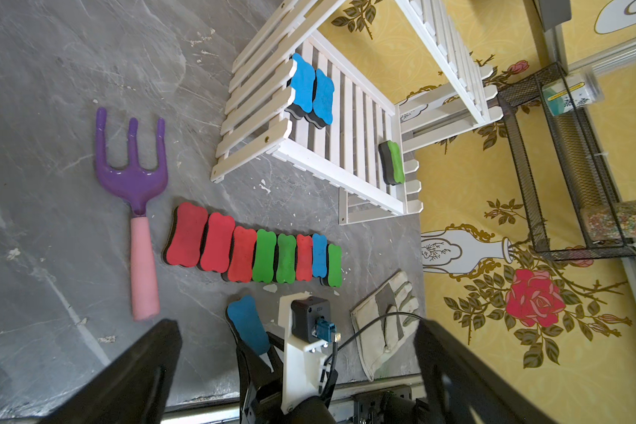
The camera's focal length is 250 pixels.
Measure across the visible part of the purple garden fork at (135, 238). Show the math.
True size ≈ 20.5 cm
Edge pixels: (128, 124), (140, 319)
Apparent size = √((140 − 128)² + (319 − 124)²) = 195 px
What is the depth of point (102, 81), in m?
0.298
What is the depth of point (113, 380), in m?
0.069
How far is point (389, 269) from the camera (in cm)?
62.8
